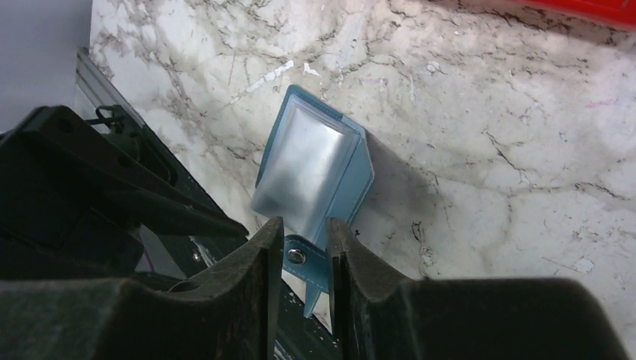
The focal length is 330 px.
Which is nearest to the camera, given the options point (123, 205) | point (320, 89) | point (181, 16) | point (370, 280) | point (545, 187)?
point (370, 280)

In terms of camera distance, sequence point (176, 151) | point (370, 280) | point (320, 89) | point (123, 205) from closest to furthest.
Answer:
1. point (370, 280)
2. point (123, 205)
3. point (320, 89)
4. point (176, 151)

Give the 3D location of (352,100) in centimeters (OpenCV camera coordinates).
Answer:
(2.3, -5.8, 23.1)

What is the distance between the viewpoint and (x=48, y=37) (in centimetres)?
54.9

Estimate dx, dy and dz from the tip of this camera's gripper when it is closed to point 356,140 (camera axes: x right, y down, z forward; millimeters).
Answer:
(32, -47, 74)

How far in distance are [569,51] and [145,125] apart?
0.466 metres

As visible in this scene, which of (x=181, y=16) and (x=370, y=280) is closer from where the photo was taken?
(x=370, y=280)

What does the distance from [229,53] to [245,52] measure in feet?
0.080

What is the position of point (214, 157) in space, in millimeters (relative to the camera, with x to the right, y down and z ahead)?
(-113, -26, 348)

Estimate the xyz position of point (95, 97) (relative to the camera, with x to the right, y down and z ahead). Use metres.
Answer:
(-0.392, -0.148, 0.560)

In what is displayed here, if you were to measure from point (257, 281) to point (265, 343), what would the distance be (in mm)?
23

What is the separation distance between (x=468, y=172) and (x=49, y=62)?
0.713m

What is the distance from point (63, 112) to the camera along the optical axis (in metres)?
0.165

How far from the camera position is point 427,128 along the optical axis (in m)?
0.199

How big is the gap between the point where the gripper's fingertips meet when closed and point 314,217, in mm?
94

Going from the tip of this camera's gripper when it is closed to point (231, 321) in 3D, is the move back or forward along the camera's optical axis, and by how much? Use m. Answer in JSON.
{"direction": "back", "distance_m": 0.091}

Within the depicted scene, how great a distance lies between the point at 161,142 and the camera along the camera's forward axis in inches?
16.74

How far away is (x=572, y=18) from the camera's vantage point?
0.490 feet

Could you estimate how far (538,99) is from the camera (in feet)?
0.529

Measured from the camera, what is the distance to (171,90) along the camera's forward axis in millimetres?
391

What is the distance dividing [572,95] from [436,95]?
0.215 feet

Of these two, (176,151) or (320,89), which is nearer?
(320,89)

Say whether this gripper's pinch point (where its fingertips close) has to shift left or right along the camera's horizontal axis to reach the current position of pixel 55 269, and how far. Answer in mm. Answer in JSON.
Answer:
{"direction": "left", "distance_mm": 114}

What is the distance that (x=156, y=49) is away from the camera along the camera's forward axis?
0.404m

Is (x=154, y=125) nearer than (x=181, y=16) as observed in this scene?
No

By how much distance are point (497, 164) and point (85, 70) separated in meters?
0.684

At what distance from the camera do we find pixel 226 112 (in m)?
0.326
